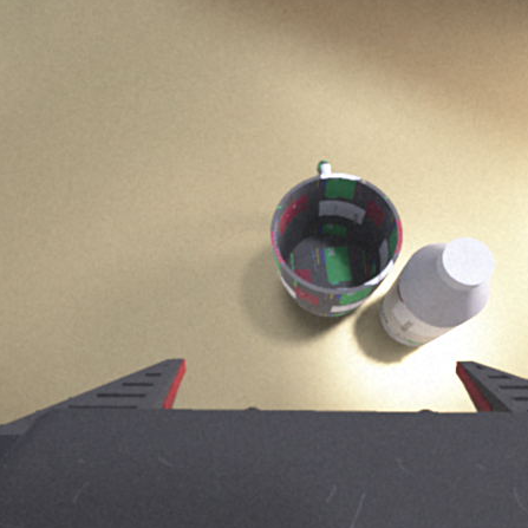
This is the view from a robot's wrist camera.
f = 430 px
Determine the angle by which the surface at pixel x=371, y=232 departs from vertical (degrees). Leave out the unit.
4
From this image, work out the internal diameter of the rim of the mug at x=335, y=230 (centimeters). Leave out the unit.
9
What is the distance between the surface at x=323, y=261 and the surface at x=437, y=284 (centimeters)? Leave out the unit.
14
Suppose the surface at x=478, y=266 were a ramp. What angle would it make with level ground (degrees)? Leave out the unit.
0
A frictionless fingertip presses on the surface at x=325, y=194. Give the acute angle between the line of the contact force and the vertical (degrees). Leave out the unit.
89
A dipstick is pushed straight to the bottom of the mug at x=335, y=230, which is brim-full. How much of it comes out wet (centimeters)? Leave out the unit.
10
